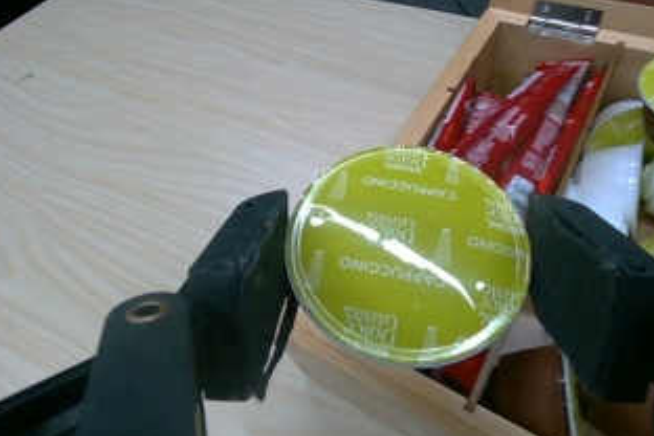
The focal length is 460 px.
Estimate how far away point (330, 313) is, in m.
0.086
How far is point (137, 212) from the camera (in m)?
0.314
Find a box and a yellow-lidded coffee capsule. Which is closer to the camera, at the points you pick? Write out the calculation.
Box: at (650, 24), depth ≈ 24.4 cm
Yellow-lidded coffee capsule: at (407, 244), depth ≈ 9.2 cm
Depths: 9.2 < 24.4
Closer: yellow-lidded coffee capsule
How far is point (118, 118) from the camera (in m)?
0.377
